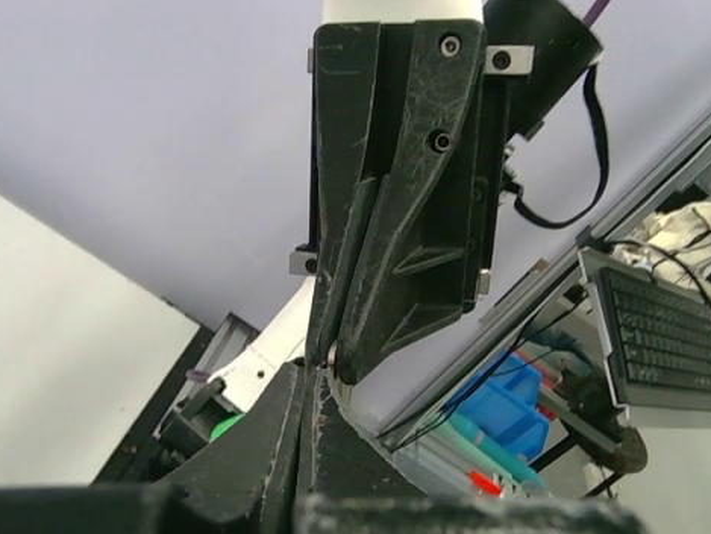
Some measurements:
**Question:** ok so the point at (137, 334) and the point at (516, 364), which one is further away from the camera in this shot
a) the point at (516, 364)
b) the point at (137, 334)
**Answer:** a)

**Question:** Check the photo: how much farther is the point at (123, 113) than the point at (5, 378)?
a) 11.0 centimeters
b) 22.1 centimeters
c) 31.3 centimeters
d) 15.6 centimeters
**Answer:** d)

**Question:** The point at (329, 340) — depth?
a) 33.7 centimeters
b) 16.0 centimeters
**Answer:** b)

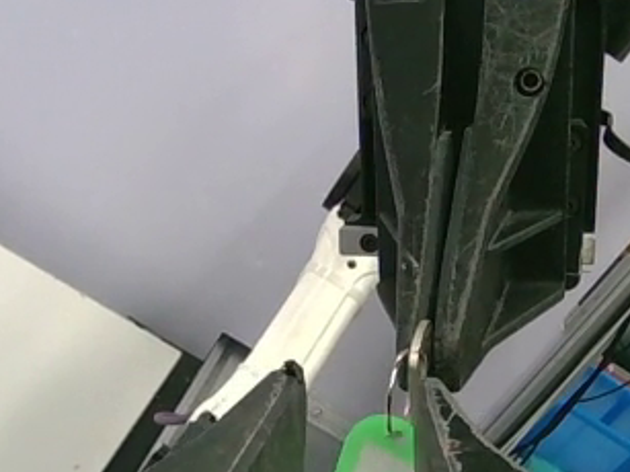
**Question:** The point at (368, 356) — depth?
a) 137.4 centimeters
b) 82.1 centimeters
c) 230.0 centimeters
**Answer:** b)

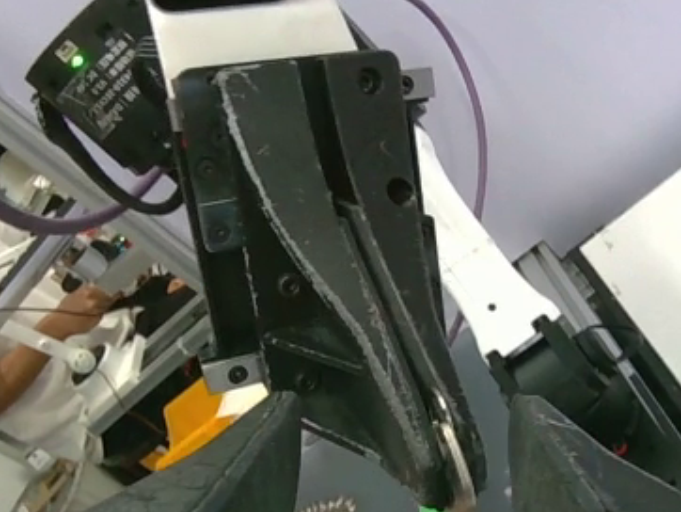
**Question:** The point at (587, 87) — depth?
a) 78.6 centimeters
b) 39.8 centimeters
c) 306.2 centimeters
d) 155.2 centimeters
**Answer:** a)

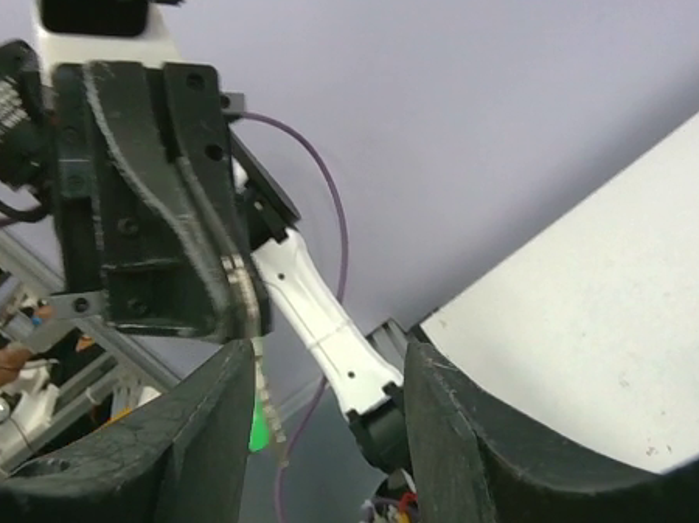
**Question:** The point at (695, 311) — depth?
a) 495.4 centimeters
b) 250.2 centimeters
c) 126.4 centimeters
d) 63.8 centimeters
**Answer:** d)

